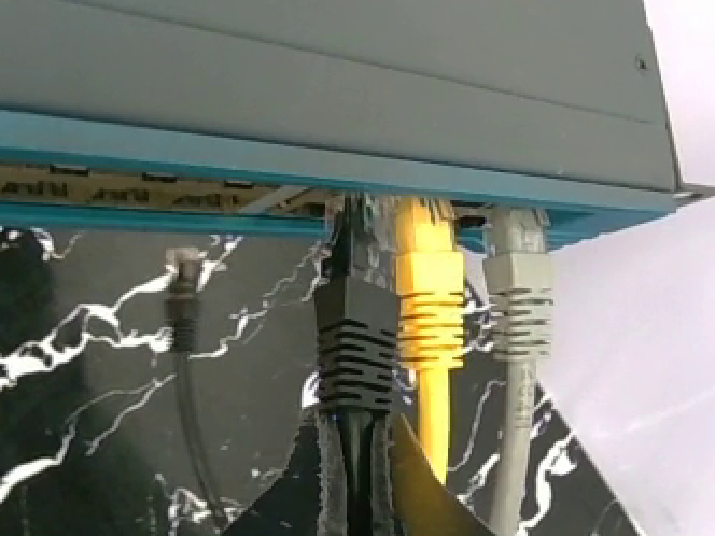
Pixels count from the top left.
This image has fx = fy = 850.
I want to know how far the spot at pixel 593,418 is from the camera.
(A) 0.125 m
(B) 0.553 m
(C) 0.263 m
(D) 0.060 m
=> (B) 0.553 m
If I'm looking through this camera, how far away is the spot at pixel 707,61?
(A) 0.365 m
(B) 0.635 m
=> (A) 0.365 m
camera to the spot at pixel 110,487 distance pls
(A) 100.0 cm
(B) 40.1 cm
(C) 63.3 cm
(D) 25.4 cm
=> (B) 40.1 cm
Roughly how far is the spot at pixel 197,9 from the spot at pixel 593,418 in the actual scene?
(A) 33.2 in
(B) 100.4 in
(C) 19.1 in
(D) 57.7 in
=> (C) 19.1 in
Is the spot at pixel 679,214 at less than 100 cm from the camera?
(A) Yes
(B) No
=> (A) Yes
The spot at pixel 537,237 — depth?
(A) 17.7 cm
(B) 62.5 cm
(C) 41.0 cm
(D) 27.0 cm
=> (A) 17.7 cm
